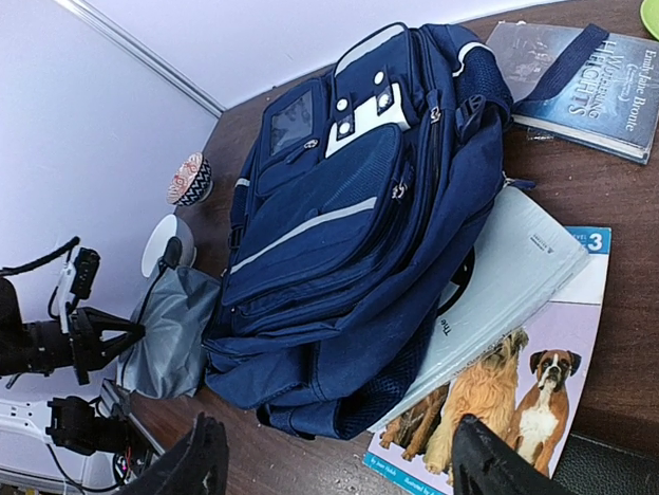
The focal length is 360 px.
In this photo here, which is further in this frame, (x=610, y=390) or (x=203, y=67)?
(x=203, y=67)

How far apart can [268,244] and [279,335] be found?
5.35 inches

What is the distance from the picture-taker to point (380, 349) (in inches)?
8.63

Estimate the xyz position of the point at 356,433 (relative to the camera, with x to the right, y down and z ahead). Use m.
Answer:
(0.018, 0.122, 0.214)

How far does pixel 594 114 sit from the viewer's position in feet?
0.795

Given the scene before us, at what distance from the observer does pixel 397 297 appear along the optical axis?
0.220m

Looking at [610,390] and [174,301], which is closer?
[610,390]

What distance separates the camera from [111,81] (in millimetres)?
663

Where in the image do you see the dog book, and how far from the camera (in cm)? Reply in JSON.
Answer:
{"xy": [516, 401], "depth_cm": 20.2}

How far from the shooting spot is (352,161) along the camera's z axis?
0.973 feet

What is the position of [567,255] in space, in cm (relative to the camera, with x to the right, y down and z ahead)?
(16.7, 0.6, 21.3)

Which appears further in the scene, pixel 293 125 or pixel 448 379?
pixel 293 125

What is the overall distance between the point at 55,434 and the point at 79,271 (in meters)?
0.309

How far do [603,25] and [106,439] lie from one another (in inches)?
36.59

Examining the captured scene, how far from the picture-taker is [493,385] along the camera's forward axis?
0.223 metres

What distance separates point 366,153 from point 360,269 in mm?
99

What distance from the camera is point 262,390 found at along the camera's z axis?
9.81 inches

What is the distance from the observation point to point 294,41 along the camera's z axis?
0.603 meters
